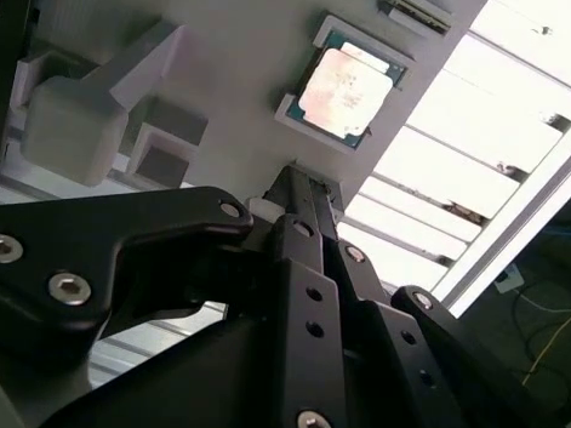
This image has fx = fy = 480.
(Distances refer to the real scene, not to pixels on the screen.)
distance from pixel 560,400 to pixel 207,23	185.8 centimeters.
dist pixel 318,386 to pixel 411,113	25.0 centimeters.
pixel 207,23 z-depth	26.7 centimeters.
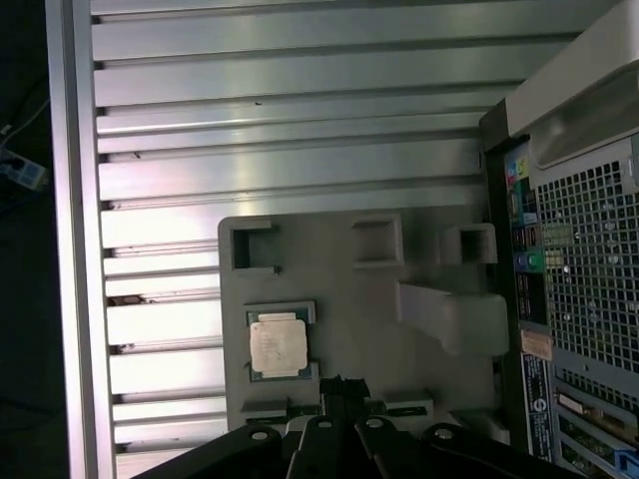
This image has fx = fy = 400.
distance from pixel 187,107 to pixel 37,73	115.7 centimeters.
dist pixel 246,101 to pixel 21,443	129.9 centimeters.
pixel 37,73 z-depth	114.9 centimeters.
